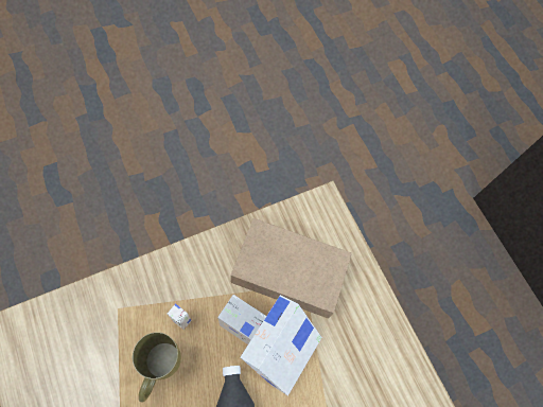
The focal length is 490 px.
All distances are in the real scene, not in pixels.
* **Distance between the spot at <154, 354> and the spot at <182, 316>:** 0.11 meters
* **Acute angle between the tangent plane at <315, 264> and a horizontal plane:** 0°
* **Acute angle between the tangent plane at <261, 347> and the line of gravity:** 62°
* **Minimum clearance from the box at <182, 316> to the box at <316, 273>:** 0.10 meters
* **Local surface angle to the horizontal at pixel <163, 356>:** 0°
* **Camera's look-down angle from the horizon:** 67°
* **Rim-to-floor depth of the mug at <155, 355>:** 0.09 meters
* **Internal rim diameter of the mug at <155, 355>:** 0.07 meters
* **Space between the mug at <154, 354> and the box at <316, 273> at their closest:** 0.15 meters
